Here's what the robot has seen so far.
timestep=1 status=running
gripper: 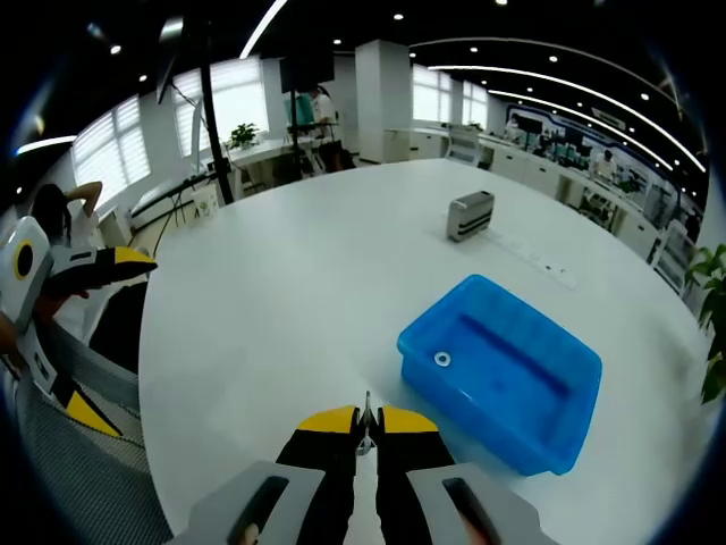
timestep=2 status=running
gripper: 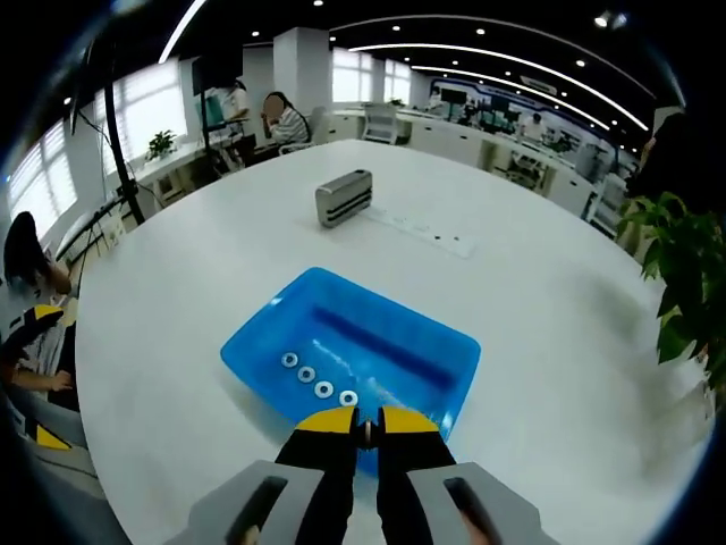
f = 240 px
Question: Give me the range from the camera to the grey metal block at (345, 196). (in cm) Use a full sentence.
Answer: The grey metal block at (345, 196) appears at a camera distance of 34.9 centimetres.

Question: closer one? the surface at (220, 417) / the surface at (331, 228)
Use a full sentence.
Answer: Between the surface at (220, 417) and the surface at (331, 228), the one more in the foreground is the surface at (220, 417).

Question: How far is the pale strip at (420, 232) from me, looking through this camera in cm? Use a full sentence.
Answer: The pale strip at (420, 232) is at a depth of 36.7 centimetres.

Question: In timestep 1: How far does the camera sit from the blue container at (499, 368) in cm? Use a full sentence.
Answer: Along the camera's viewing axis, the blue container at (499, 368) is 19.4 centimetres out.

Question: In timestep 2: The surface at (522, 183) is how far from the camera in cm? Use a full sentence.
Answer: The z-distance from the camera to the surface at (522, 183) is 310.5 centimetres.

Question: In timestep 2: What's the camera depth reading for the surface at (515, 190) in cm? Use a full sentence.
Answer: The image puts the surface at (515, 190) at a depth of 59.4 centimetres.

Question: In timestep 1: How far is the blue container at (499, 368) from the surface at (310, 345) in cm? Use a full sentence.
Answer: The straight-line distance between the blue container at (499, 368) and the surface at (310, 345) is 18.5 centimetres.

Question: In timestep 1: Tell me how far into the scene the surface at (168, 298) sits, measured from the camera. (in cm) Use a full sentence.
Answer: The scene depth at the surface at (168, 298) is 27.9 centimetres.

